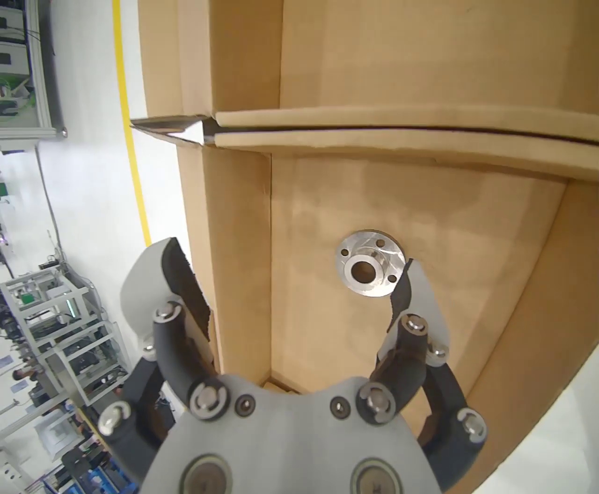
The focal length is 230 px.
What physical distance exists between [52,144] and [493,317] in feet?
11.240

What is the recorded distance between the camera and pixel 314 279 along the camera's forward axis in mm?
220

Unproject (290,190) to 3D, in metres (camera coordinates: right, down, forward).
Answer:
(-0.001, -0.055, 0.203)

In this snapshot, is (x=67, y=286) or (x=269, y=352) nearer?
(x=269, y=352)

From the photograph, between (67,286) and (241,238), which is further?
(67,286)

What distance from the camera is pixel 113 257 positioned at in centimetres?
214.9

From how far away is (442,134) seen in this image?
0.086 m

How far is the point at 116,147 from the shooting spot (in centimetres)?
154.2

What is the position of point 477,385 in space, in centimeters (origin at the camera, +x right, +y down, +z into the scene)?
(14.4, 10.5, 16.3)

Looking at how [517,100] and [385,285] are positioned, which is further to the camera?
[385,285]

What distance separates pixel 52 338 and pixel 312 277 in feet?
12.625

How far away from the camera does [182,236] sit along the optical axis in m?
1.490

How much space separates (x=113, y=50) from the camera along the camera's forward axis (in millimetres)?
1254

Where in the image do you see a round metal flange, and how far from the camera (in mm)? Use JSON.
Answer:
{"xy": [368, 269], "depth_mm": 180}

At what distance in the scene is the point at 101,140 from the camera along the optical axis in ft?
5.276

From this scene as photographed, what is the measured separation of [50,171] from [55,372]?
232.0 centimetres

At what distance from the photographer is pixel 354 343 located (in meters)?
0.218

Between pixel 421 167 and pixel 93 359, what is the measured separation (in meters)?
4.663
